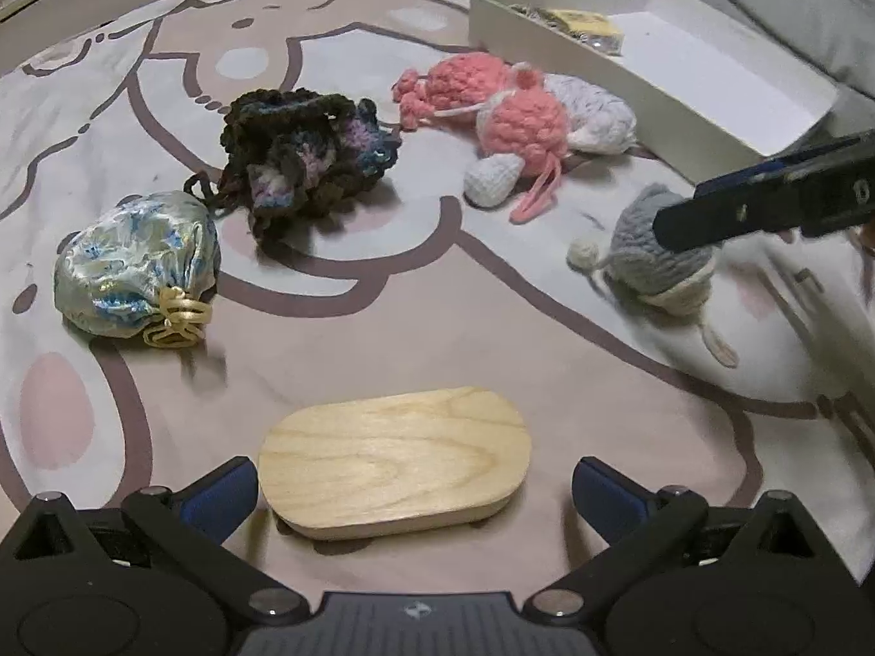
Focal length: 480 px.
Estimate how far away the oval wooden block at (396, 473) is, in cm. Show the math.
Physical span ≈ 4.4 cm
Edge pixels: (386, 397), (404, 531)
Apparent span = √((404 - 386)² + (531 - 397)²) = 135 px
Distance from the camera = focal length · physical span / apparent span = 480 · 4.4 / 135 = 15.6 cm
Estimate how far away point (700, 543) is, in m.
0.082
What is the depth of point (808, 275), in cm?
23.1
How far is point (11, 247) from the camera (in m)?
0.214
